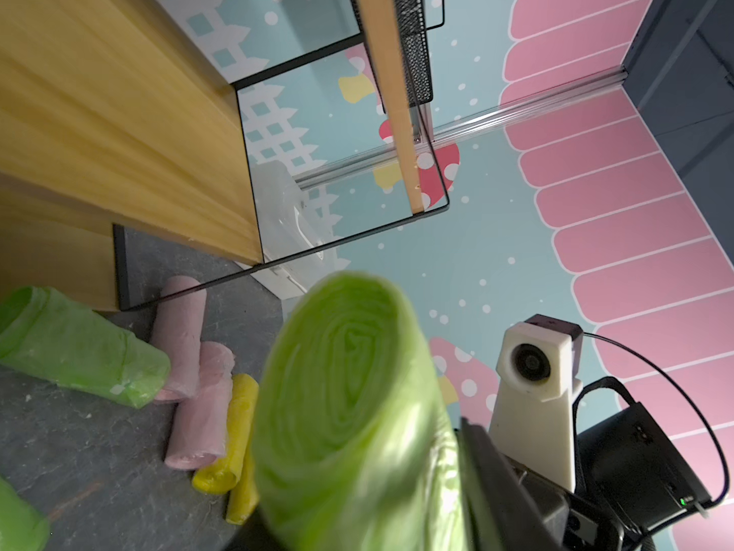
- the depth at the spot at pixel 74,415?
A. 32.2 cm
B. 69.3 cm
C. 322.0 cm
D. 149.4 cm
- A. 32.2 cm
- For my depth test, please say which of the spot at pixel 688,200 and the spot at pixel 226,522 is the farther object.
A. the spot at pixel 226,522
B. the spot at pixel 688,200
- B. the spot at pixel 688,200
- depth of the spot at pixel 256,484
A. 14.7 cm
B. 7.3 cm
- B. 7.3 cm
